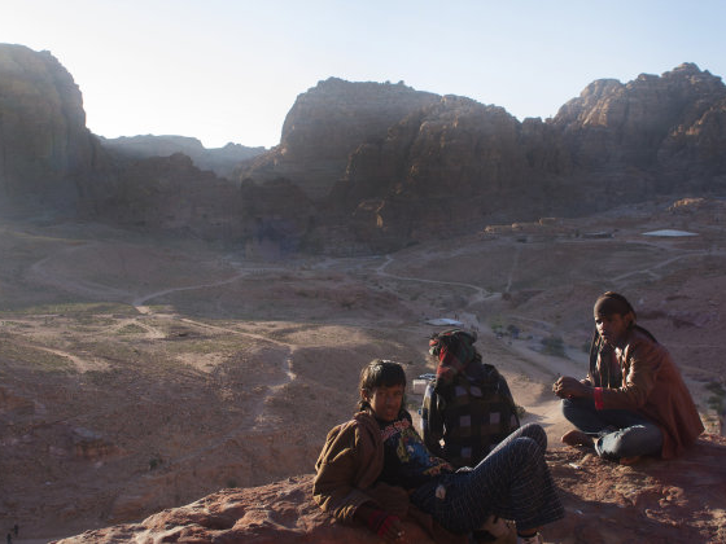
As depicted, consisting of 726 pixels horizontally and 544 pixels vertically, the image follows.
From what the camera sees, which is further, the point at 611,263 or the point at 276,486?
the point at 611,263

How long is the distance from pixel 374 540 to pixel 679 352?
16362 millimetres

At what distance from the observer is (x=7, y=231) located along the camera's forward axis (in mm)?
34259

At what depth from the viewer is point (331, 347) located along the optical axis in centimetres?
1570

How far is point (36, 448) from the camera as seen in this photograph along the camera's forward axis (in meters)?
7.72

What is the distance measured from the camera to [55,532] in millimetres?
6536

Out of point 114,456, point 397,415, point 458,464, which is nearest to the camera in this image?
point 397,415

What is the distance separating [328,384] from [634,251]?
2632cm

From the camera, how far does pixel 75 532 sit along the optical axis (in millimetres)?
6557

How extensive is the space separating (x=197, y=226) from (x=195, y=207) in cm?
187

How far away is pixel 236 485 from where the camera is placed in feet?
26.5

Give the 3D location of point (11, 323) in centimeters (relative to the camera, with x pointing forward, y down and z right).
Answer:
(1530, 132, -908)

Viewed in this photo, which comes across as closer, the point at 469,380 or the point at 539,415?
the point at 469,380

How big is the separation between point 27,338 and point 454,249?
109ft

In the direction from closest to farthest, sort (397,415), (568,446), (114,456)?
1. (397,415)
2. (568,446)
3. (114,456)

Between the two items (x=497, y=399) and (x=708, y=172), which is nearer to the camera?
(x=497, y=399)

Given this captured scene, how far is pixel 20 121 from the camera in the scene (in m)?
52.3

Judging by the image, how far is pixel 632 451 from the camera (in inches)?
167

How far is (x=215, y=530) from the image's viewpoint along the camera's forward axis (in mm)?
3153

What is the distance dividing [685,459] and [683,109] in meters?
75.6

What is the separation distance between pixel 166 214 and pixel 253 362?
42864mm

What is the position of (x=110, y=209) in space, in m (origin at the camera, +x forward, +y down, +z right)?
(51.60, -5.50, -22.04)

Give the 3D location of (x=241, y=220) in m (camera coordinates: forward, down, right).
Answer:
(54.92, -4.80, -11.34)
